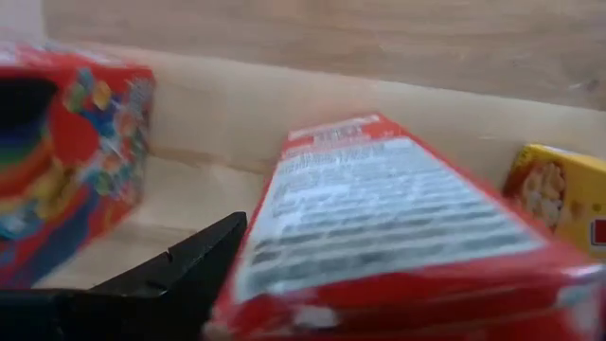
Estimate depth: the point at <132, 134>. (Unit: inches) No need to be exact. around 5 in
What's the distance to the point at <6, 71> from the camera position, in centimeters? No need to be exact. around 7 cm
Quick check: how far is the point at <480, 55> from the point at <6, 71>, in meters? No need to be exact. around 0.16 m
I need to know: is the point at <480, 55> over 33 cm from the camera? no
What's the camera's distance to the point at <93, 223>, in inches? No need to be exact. around 5 in
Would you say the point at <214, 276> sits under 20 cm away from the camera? yes
